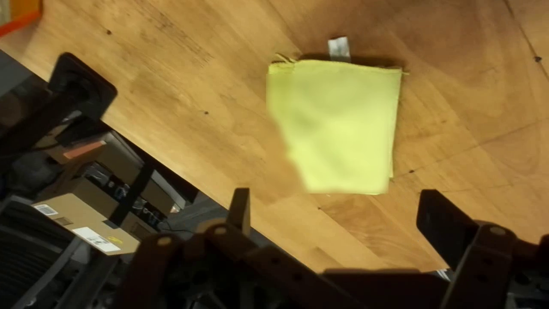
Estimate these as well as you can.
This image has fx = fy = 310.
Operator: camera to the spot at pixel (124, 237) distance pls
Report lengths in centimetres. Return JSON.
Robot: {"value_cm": 106.4}
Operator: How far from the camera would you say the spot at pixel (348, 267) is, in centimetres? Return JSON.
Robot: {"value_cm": 58.8}
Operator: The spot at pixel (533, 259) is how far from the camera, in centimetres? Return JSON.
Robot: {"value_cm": 11.0}
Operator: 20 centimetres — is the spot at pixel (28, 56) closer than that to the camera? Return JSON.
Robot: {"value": false}
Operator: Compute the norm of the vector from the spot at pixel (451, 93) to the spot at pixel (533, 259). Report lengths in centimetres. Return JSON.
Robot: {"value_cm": 23.6}
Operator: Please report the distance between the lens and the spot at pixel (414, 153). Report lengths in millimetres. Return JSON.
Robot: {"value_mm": 370}
